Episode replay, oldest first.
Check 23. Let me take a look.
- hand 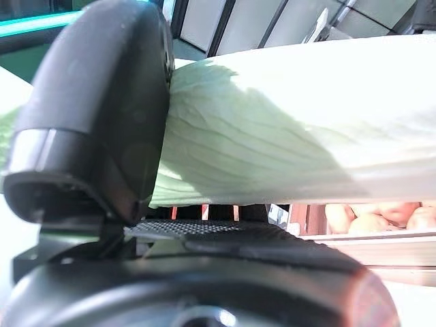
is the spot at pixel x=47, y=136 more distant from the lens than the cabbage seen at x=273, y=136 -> No.
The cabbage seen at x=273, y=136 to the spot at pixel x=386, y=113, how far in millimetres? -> 39 mm.
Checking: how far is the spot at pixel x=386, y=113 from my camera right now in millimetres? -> 72 mm.
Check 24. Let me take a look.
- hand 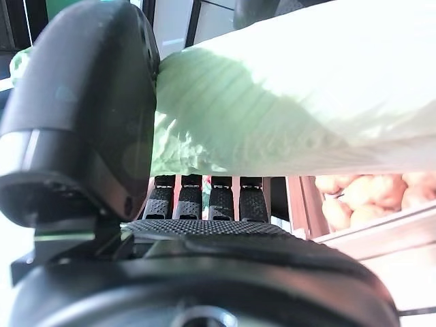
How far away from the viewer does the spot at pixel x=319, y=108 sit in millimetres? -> 76 mm.
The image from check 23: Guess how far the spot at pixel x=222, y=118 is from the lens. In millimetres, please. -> 82 mm.
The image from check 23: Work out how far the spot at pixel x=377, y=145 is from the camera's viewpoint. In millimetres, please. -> 74 mm.
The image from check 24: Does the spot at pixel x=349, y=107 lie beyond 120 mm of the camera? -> No.
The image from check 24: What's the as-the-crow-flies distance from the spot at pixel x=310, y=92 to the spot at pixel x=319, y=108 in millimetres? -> 7 mm.
